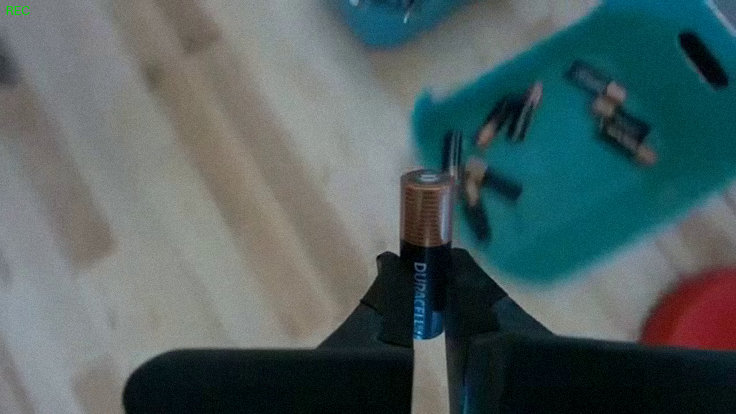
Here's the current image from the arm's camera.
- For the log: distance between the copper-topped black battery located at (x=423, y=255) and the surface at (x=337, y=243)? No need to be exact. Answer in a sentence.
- I get 22 centimeters.
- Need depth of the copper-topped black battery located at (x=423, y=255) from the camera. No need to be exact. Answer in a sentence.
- It's 10 centimeters away.
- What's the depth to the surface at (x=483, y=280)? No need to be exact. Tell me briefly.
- About 8 centimeters.
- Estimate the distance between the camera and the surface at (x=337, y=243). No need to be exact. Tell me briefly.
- 31 centimeters, roughly.
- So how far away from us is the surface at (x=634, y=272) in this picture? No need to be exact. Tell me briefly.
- Somewhere near 29 centimeters.
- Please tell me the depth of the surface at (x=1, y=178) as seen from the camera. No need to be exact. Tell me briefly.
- About 33 centimeters from the camera.
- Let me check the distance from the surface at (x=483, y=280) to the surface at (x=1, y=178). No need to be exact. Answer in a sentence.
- The distance is about 43 centimeters.
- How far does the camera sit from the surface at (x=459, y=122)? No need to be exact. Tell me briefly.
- Roughly 30 centimeters.
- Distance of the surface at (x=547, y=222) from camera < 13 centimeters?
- no
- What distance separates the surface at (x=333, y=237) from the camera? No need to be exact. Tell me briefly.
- 31 centimeters.
